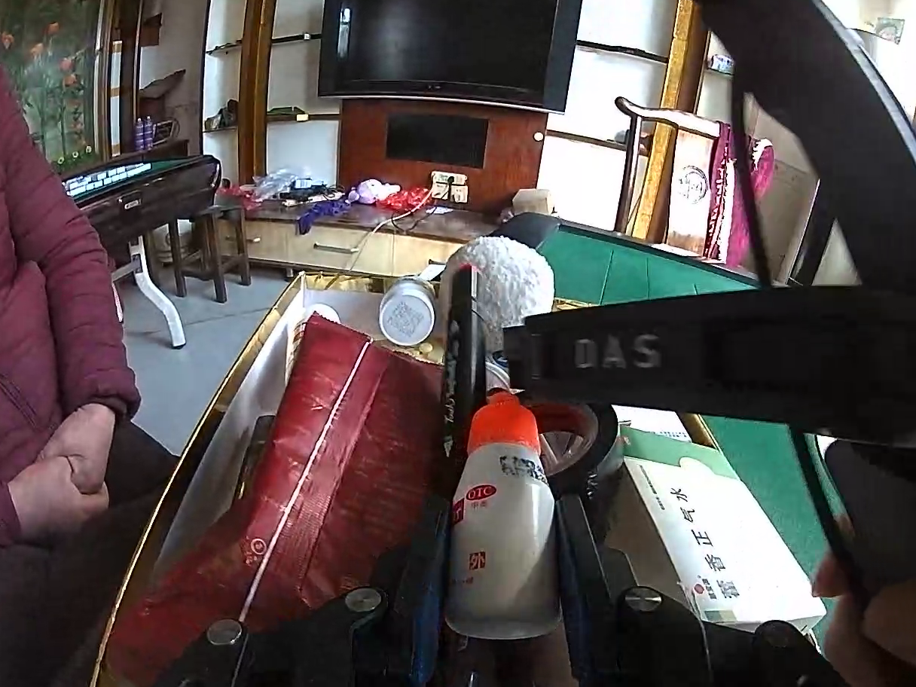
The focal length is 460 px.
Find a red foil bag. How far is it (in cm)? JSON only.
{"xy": [338, 490], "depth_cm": 11.6}
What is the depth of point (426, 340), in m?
0.23
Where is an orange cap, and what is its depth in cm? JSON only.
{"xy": [502, 421], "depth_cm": 13.1}
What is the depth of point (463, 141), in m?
1.88
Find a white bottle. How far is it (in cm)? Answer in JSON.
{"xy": [502, 591], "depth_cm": 9.6}
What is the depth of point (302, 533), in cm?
10.2
